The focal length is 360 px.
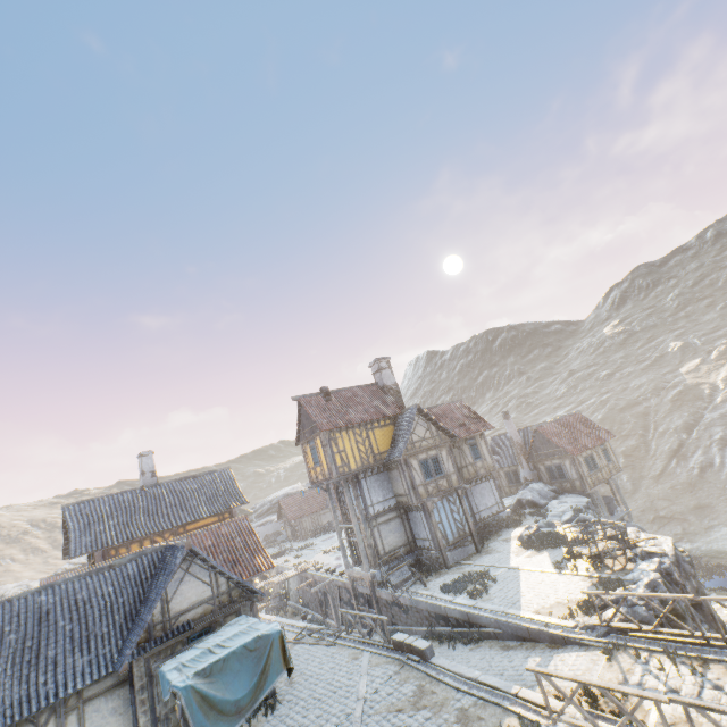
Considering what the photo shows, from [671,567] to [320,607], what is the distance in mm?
23203

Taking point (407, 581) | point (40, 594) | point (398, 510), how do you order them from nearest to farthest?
point (40, 594), point (407, 581), point (398, 510)

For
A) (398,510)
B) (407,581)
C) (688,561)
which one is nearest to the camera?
(688,561)

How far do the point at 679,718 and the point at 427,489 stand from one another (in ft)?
51.3

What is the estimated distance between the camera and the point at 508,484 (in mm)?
36844

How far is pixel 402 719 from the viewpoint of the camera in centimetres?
1070

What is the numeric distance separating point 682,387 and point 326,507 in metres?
59.7

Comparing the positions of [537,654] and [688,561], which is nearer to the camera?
[537,654]

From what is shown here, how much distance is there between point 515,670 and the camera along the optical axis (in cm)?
1203

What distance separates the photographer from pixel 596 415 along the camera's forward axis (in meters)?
66.5

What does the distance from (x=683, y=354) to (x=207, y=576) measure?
291ft

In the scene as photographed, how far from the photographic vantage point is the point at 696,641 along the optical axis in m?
9.99

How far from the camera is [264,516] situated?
65500 millimetres

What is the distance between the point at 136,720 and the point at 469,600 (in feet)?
43.8

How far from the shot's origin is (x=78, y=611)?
12.9 metres

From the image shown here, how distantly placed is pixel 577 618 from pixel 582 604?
0.74 meters

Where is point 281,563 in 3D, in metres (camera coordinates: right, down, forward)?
(-8.56, 20.84, 37.78)

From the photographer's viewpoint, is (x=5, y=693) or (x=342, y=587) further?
(x=342, y=587)

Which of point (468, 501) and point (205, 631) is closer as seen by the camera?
point (205, 631)

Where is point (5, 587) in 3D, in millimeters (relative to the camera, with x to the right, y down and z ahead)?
(-43474, 27214, 44094)

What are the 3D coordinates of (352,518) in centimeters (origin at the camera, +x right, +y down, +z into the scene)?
(-68, 982, 2302)

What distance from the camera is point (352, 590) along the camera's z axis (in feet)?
78.9

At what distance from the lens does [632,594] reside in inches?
435
